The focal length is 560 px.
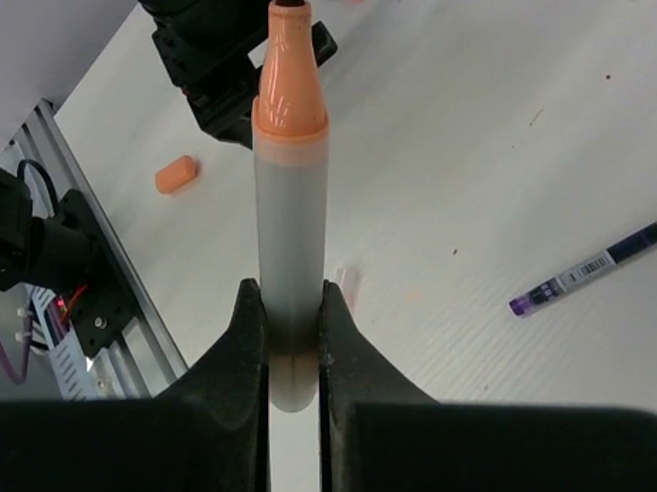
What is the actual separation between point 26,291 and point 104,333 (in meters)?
0.17

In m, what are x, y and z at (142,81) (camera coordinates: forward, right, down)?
(0.601, -0.207, -0.184)

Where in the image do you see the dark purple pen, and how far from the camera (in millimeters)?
[635,244], 291 millimeters

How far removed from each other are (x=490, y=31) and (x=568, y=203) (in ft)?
0.46

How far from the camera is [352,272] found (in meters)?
0.38

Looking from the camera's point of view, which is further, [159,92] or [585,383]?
[159,92]

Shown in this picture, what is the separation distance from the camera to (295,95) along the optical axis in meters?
0.09

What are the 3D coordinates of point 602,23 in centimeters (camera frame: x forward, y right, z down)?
(34.0, 16.9, -13.8)

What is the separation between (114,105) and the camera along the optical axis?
2.023ft

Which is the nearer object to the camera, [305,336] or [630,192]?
[305,336]

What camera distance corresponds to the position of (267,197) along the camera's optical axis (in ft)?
0.34

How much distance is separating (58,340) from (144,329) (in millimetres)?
121

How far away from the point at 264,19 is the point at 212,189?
0.643 ft

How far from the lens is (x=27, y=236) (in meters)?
0.47

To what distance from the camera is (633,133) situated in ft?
1.03

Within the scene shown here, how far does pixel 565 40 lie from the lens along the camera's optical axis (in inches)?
13.78

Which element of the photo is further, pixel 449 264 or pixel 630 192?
pixel 449 264

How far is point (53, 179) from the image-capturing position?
2.096 feet
